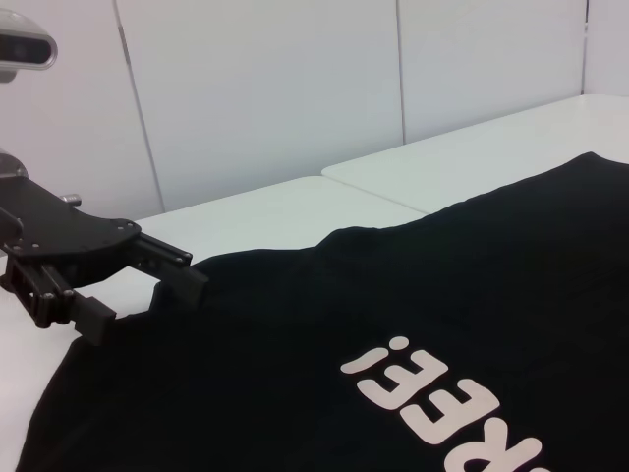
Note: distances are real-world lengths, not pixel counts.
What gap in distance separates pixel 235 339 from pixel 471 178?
0.422 metres

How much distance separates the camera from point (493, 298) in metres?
0.454

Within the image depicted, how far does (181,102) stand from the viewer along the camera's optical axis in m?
0.779

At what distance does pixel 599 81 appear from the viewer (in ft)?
3.471

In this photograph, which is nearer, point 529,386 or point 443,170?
point 529,386

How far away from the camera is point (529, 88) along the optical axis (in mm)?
1032

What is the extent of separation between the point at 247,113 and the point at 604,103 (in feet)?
2.029

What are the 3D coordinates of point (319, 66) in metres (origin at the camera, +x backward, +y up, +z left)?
(-0.849, 0.243, 0.001)

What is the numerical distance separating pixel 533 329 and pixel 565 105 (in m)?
0.751

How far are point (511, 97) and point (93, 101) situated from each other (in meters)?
0.672

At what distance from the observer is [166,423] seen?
0.359 m

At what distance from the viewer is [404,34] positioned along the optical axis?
2.930 feet

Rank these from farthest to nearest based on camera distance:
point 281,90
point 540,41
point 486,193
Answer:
point 540,41
point 281,90
point 486,193

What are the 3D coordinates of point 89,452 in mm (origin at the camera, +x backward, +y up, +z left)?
(-341, -122, 131)

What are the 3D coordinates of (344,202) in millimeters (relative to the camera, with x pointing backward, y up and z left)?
(-721, 43, -29)

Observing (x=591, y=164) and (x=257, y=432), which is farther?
(x=591, y=164)

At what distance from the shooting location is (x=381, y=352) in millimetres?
402

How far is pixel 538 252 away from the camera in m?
0.519

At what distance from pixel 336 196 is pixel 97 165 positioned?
0.304m

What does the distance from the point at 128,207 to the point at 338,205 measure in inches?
11.24

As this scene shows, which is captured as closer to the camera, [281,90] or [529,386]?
[529,386]

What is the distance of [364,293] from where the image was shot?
1.578ft

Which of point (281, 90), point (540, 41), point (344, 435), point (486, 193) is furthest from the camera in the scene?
point (540, 41)
